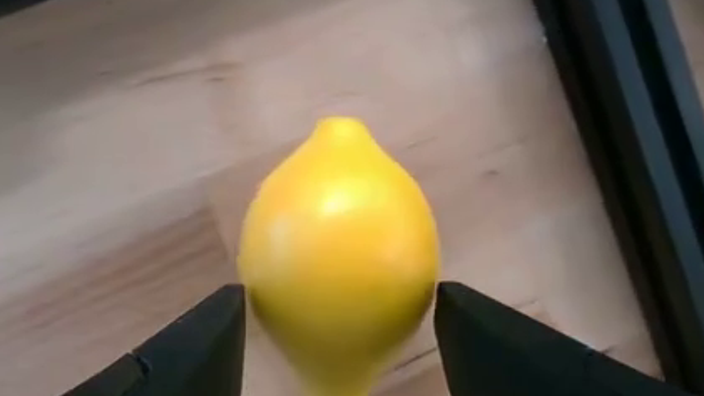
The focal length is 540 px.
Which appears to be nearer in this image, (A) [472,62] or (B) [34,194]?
(B) [34,194]

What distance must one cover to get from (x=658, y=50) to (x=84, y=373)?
0.16 metres

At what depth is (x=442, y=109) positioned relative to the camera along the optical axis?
5.78 inches

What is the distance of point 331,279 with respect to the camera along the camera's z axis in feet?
0.34

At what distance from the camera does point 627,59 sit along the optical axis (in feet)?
0.47

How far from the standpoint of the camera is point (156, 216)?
0.13 meters

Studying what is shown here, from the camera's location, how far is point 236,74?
0.13m

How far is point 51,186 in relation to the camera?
0.12 m

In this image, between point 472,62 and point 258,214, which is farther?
point 472,62

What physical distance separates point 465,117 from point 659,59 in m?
0.05

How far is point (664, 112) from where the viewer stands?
146 mm

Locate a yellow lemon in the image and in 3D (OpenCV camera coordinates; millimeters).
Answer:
(338,249), at (-3, 10, 104)

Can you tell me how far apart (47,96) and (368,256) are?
86 mm

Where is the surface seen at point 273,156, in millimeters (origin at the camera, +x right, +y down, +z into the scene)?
(-20, -10, 136)

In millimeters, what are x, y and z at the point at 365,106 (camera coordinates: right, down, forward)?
(3, -24, 141)

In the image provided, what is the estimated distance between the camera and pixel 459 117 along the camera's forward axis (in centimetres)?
14.8

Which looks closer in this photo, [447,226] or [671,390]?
[671,390]

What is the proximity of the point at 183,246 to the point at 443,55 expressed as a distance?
84 millimetres
